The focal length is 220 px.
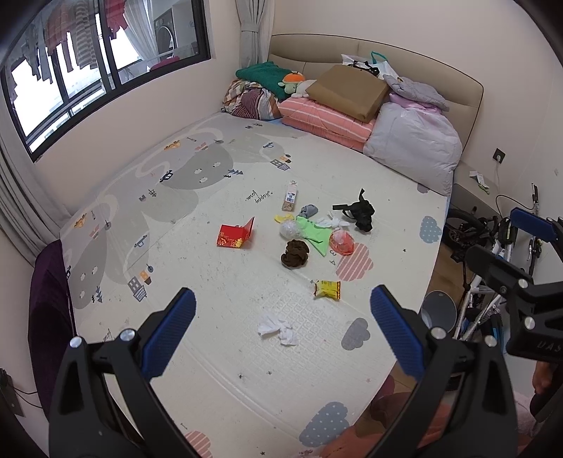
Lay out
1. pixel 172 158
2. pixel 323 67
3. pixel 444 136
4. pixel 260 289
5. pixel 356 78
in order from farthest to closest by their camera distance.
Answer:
pixel 323 67
pixel 172 158
pixel 356 78
pixel 444 136
pixel 260 289

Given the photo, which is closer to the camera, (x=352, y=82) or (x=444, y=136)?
(x=444, y=136)

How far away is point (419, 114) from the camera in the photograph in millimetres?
779

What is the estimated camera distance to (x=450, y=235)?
1.11 m

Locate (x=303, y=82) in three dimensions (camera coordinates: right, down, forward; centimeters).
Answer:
(13.4, -94.0, 116.0)

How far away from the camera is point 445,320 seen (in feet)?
2.48

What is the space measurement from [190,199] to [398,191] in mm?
935

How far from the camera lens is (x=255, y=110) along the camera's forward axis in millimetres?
1305

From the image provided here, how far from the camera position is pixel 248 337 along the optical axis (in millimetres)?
540

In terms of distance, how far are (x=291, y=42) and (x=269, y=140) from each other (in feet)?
3.36

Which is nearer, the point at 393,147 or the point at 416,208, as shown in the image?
the point at 416,208

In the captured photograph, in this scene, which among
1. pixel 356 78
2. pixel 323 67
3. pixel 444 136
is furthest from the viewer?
pixel 323 67

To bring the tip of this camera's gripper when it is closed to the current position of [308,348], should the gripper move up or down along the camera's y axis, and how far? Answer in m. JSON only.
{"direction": "down", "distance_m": 0.288}

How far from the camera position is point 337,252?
0.70m

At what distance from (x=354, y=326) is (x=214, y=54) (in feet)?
6.18

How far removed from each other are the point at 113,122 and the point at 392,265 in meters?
1.70

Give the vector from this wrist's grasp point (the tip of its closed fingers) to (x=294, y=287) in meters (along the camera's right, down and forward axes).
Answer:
(0.034, 0.141, 0.502)

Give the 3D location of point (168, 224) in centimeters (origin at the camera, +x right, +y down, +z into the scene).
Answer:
(-46.6, -1.7, 79.5)

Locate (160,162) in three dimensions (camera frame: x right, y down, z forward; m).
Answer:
(-0.742, -0.400, 1.113)

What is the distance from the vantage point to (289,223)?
0.71m

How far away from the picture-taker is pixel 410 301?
1.887 ft

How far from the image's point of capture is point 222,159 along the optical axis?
1.05 metres

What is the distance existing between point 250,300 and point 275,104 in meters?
1.24

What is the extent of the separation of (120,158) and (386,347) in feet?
5.70

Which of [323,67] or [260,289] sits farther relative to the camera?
[323,67]

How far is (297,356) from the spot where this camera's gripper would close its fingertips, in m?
0.48

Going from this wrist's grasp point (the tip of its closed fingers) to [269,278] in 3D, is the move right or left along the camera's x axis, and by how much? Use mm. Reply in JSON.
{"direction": "left", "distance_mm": 42}
